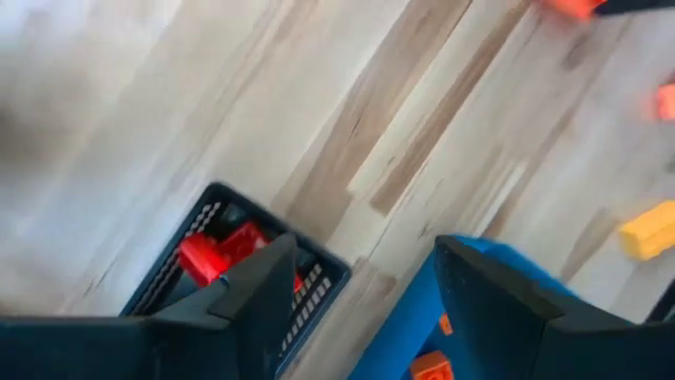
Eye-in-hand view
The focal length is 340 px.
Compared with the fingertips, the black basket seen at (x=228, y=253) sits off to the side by 4 in to the left.
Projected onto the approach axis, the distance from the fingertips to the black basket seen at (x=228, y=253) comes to 5 in.
